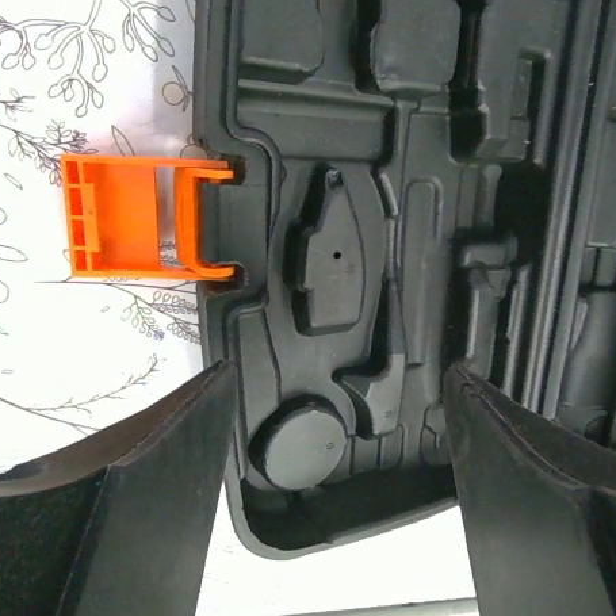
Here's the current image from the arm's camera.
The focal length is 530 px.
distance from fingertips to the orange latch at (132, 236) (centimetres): 7.6
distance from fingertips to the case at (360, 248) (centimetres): 6.0
